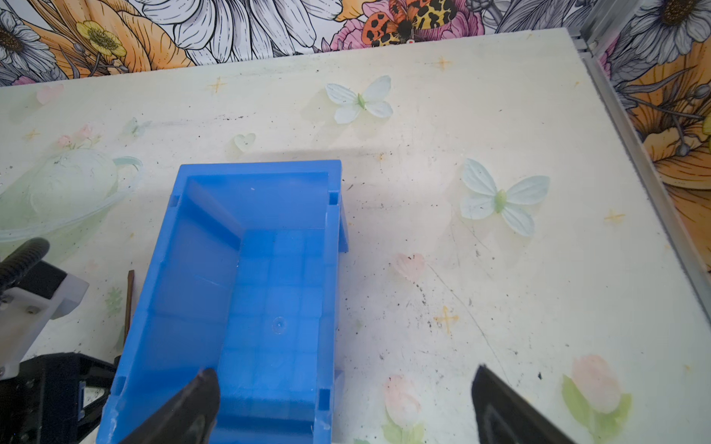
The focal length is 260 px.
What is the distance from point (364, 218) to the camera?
319mm

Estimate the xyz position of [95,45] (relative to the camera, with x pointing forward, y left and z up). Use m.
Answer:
(0.444, 0.458, 0.290)

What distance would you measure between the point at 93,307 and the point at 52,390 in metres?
0.154

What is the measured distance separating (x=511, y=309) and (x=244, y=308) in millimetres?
290

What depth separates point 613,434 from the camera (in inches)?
8.97

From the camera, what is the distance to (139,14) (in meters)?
0.411

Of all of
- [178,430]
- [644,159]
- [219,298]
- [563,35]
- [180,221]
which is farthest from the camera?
[563,35]

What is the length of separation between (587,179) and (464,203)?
0.500 ft

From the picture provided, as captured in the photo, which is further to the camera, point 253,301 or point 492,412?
point 253,301

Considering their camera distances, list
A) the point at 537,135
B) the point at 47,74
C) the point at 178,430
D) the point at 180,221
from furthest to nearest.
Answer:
the point at 47,74 → the point at 537,135 → the point at 180,221 → the point at 178,430

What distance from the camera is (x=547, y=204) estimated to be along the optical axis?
31.6cm

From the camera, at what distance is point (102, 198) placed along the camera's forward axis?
1.170ft

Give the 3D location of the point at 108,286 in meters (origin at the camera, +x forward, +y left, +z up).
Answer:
(0.303, 0.309, -0.075)

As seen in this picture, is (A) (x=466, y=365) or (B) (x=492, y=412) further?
(A) (x=466, y=365)

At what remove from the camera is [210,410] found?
0.267 ft

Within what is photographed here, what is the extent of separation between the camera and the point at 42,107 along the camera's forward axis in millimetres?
438

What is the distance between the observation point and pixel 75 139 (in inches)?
15.95

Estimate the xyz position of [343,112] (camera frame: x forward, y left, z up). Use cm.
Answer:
(39.1, 2.0, 15.3)

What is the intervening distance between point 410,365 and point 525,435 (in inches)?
8.17

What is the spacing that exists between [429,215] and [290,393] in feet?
0.785

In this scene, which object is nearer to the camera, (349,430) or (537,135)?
(349,430)

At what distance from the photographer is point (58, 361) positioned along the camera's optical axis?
182 millimetres

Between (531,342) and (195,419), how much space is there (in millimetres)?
296
